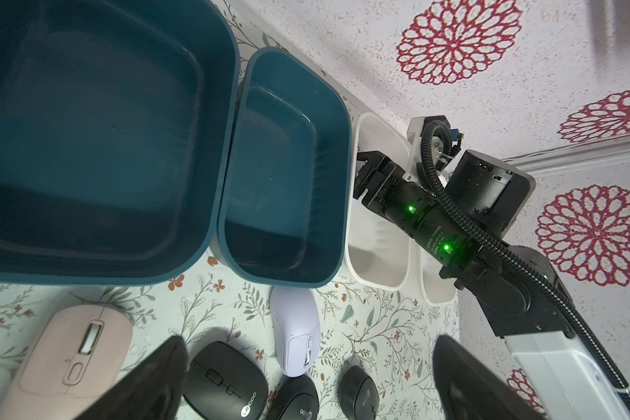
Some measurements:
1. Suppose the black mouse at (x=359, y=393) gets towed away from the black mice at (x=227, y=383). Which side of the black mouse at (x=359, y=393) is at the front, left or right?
Right.
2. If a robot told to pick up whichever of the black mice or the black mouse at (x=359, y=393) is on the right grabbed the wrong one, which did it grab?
The black mice.
